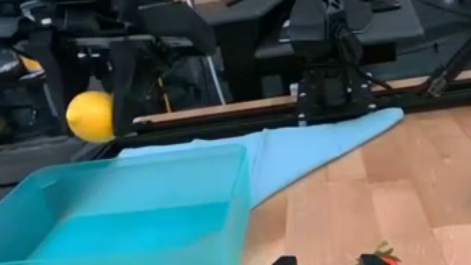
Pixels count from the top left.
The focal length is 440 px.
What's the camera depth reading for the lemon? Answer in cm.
35.4 centimetres
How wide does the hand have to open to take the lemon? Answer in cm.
3.4 centimetres
